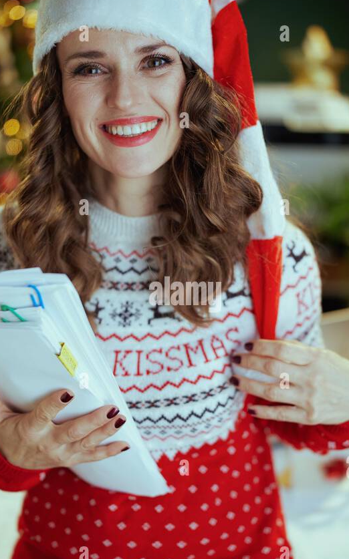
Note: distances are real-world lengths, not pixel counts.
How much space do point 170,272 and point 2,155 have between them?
2512 millimetres

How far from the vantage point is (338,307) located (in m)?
3.79

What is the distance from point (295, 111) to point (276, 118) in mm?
117

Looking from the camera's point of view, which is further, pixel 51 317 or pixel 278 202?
pixel 278 202

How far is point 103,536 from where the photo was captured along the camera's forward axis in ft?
3.55

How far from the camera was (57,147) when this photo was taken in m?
1.11

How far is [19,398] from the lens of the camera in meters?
0.99

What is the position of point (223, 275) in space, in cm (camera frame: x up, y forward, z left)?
(1, 110, -7)

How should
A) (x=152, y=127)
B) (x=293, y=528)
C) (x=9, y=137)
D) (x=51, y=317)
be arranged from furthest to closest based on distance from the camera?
(x=9, y=137) > (x=293, y=528) > (x=152, y=127) > (x=51, y=317)

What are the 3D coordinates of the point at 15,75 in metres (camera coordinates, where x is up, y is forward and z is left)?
(0.89, 3.27, 0.69)

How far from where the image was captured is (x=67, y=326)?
838 millimetres

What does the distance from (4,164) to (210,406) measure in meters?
2.52

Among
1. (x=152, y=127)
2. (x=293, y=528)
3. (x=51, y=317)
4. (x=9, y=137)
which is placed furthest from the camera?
(x=9, y=137)

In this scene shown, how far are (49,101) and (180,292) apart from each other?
33cm

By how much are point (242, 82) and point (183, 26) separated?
11 centimetres

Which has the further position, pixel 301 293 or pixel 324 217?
pixel 324 217

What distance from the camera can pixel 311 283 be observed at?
45.9 inches

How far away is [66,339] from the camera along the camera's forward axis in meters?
0.85

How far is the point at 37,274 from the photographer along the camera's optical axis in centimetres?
81

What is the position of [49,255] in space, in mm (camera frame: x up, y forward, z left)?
(35, 1098, 186)

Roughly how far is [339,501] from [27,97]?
39.8 inches

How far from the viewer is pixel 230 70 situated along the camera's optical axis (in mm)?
1021

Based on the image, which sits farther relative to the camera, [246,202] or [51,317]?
[246,202]
